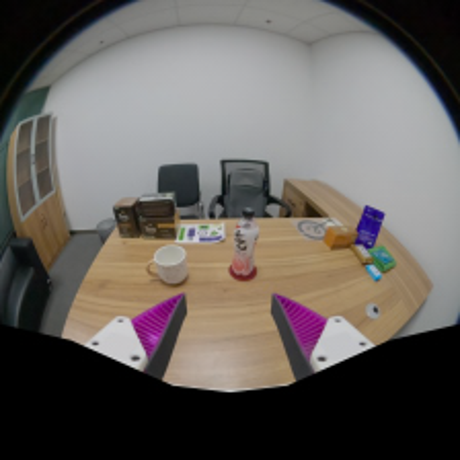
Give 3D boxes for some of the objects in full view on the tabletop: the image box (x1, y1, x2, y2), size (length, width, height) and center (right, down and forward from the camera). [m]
- white mug: [146, 244, 187, 285], [0.125, 0.094, 0.091], [-0.181, 0.112, 0.490] m

